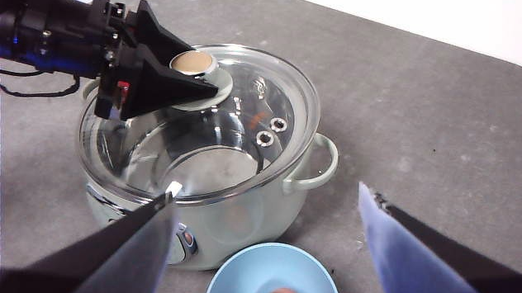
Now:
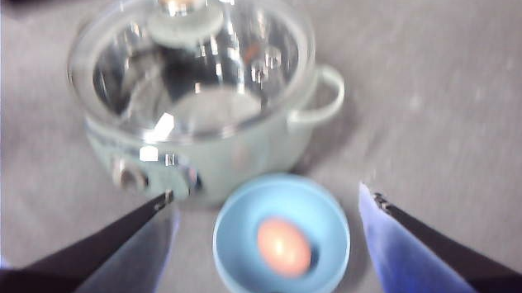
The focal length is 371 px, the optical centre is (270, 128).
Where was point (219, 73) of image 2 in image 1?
[218, 134]
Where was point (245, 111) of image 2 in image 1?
[242, 172]
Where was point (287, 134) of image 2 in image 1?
[282, 196]
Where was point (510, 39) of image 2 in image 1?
[493, 104]
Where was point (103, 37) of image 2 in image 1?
hidden
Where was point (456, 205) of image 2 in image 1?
hidden
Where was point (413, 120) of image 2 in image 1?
[402, 182]
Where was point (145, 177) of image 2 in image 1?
hidden
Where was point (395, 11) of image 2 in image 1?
[383, 75]
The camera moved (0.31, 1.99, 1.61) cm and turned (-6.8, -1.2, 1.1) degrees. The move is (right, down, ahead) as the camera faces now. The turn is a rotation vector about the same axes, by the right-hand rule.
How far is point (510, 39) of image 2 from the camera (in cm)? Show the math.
In image 1: (493, 104)
Lens distortion: small
With the camera's turn undone = (493, 104) rotated by (6.8, 1.2, -1.1) degrees = (506, 54)
Disparity in y = 54 - 39 = 15 px
Pixels from centre = 54 - 128 = -74 px
Depth = (focal length × move down - pixels from centre × move ahead) / disparity = (371 × 1.99 - (-74) × 1.61) / 15 = (738.29 - (-119.14)) / 15 = 857.43 / 15 = 57.2 cm
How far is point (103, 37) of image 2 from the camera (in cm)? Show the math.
In image 1: hidden, so can't triangulate
Depth ≈ 38.9 cm
